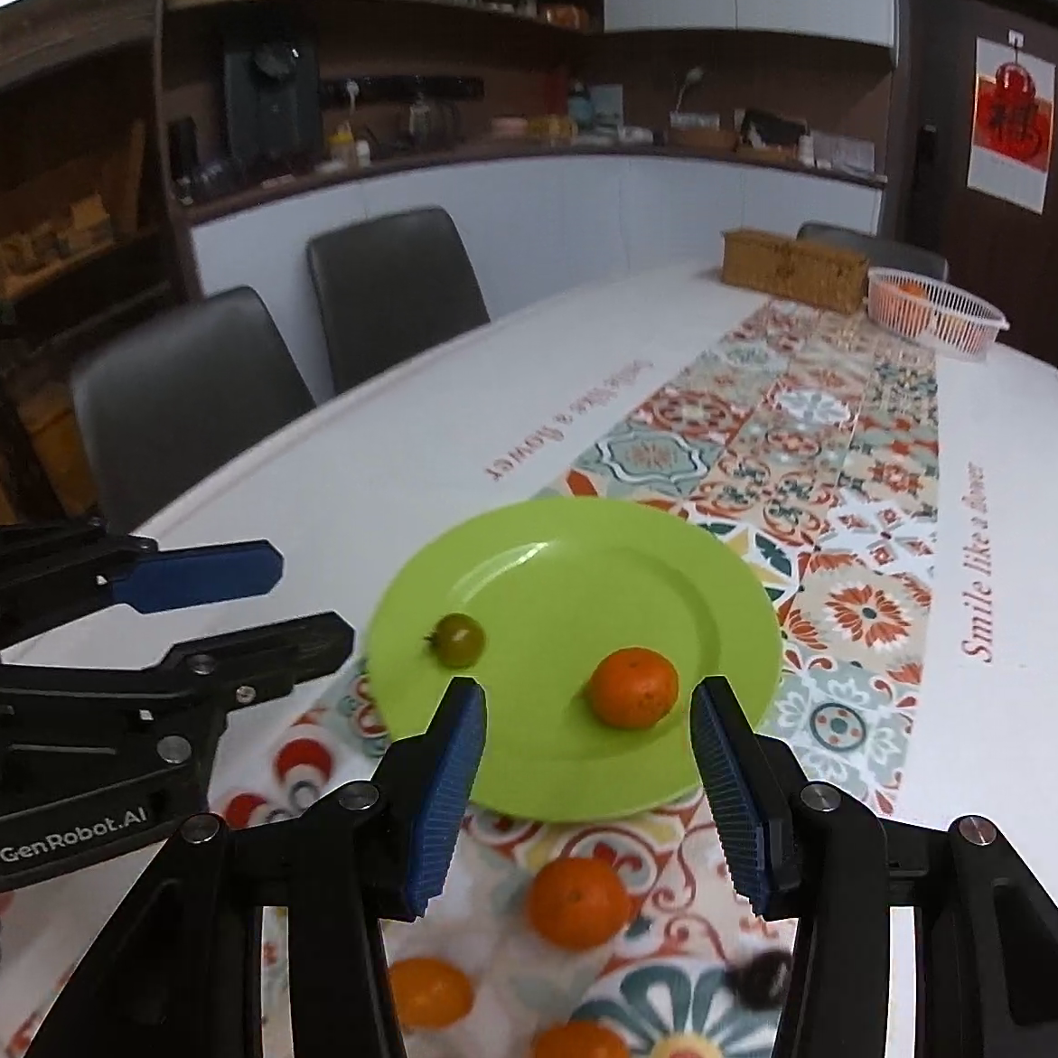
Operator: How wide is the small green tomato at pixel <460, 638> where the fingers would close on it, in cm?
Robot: 2.9 cm
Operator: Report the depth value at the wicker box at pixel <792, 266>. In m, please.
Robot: 0.829 m
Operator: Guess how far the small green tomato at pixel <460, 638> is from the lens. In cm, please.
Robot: 27.7 cm
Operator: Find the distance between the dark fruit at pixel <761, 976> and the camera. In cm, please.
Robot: 15.4 cm
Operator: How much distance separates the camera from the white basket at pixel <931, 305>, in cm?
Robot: 67.6 cm
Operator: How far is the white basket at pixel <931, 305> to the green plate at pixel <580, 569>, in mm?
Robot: 726 mm
